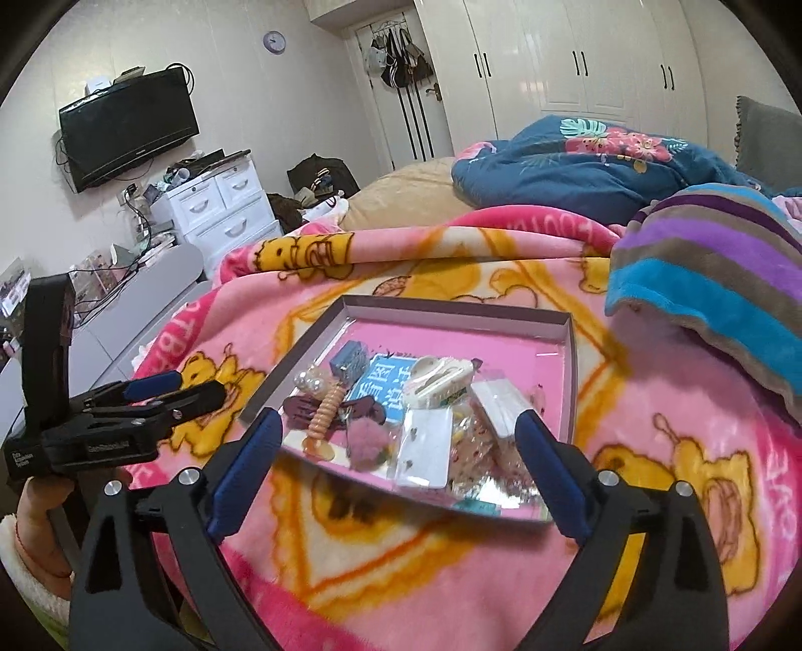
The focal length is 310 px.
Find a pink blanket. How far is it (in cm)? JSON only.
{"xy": [391, 573], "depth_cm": 17.7}
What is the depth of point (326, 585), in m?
0.17
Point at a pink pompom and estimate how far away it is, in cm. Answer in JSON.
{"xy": [369, 439], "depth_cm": 24.8}
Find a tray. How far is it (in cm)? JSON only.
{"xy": [525, 342], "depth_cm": 33.5}
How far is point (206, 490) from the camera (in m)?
0.07
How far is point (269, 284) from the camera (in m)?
0.53
